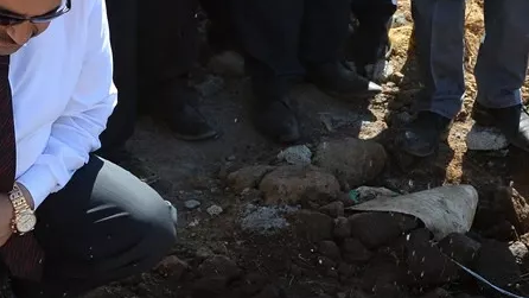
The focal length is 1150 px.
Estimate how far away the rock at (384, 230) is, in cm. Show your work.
Opposite edges: (348, 224), (419, 224)
Actual size ≈ 24.4 cm
Size in the image = 419 - 348 = 71 px
Distance from the camera = focal length · actual size / size in the image = 1150 · 24.4 / 71 = 395.2 cm
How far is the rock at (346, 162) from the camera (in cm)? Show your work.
Opposite edges: (313, 159), (387, 159)
Actual size ≈ 28.1 cm
Size in the image = 387 - 313 = 74 px
Distance from the camera = focal length · actual size / size in the image = 1150 · 28.1 / 74 = 436.7 cm
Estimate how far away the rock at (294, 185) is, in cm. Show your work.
Opposite edges: (258, 186), (341, 186)
Actual size ≈ 29.7 cm
Size in the image = 341 - 258 = 83 px
Distance from the camera = focal length · actual size / size in the image = 1150 · 29.7 / 83 = 411.5 cm
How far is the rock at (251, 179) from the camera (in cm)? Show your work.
Opposite edges: (226, 184), (271, 168)
Actual size ≈ 17.4 cm
Size in the image = √((271 - 226)² + (184 - 168)²) = 48 px
Distance from the camera = focal length · actual size / size in the image = 1150 · 17.4 / 48 = 416.9 cm
